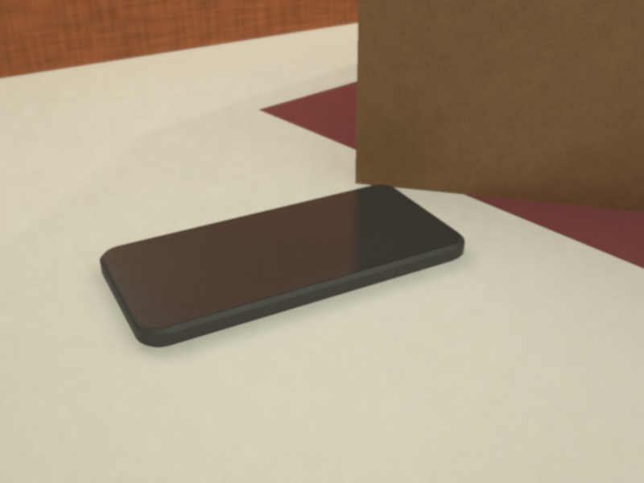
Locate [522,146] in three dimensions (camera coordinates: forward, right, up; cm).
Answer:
(36.4, 9.6, 4.6)

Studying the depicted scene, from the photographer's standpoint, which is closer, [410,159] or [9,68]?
[410,159]

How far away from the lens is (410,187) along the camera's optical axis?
389mm

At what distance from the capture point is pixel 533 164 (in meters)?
0.367

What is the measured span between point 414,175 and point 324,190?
0.151ft

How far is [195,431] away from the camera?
23.7 centimetres

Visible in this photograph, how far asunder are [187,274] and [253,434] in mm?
88

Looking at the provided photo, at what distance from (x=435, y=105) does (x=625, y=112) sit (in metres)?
0.086

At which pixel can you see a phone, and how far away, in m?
(272,262), 0.311 m

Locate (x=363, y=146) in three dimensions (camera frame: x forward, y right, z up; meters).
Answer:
(0.384, 0.021, 0.048)

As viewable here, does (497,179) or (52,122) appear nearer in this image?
(497,179)

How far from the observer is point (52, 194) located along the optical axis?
15.20 inches

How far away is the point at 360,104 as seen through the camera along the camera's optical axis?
374 mm

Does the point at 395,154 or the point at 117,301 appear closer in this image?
the point at 117,301

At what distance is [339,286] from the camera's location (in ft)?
0.984

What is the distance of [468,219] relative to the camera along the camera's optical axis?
36.0 cm

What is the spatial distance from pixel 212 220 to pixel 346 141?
11.9 centimetres

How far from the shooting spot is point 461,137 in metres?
0.369
